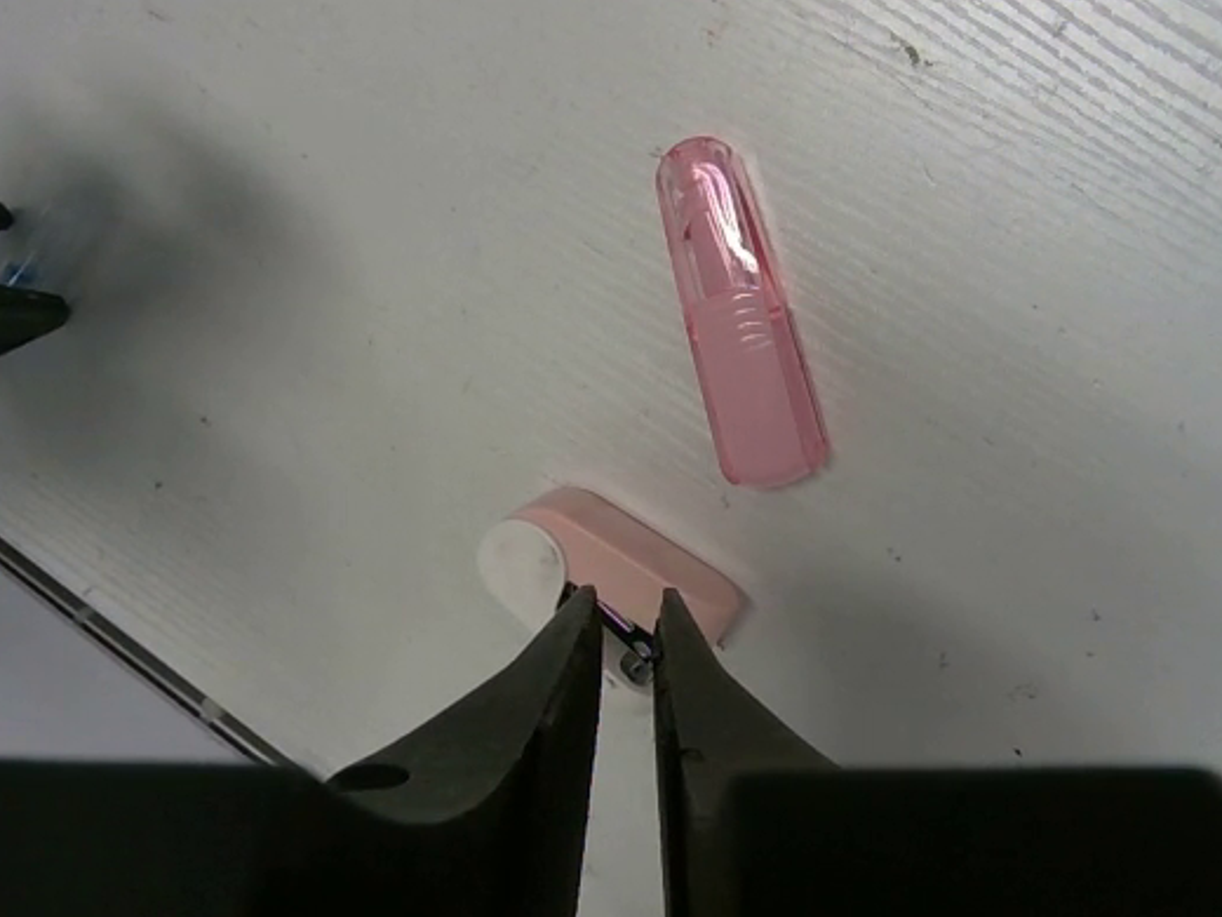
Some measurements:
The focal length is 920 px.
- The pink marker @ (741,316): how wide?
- 2.6cm
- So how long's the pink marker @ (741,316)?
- 8.6cm
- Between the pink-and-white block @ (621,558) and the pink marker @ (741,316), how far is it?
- 6.8cm
